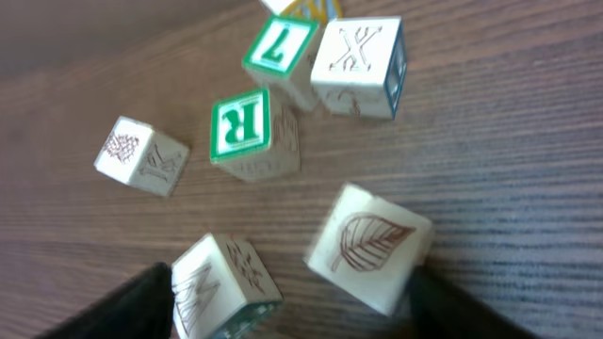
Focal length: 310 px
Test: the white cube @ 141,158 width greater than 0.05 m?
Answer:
No.
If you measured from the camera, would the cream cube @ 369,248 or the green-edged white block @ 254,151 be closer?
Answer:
The cream cube.
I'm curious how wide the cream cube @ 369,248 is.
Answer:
Around 0.029 m.
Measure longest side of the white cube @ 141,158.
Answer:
Around 0.042 m.
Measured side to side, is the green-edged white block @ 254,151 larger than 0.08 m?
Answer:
No.
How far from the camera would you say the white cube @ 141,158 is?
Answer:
Around 0.151 m.
